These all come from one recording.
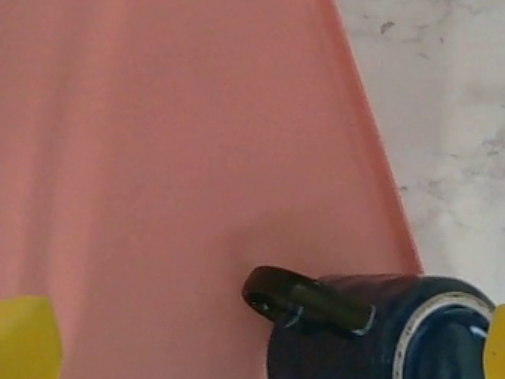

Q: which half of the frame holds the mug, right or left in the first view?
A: right
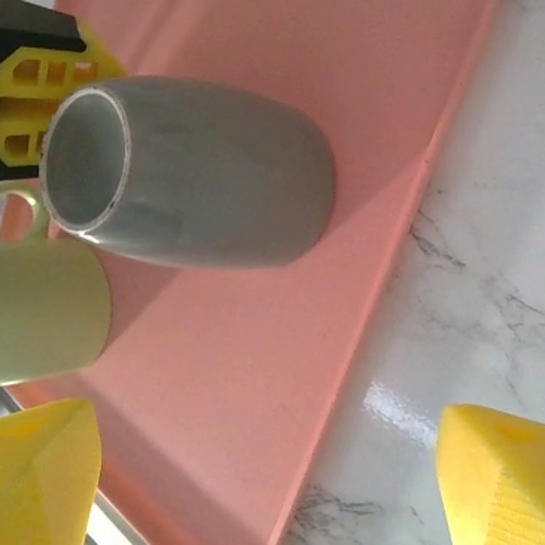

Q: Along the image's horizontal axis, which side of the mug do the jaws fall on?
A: right
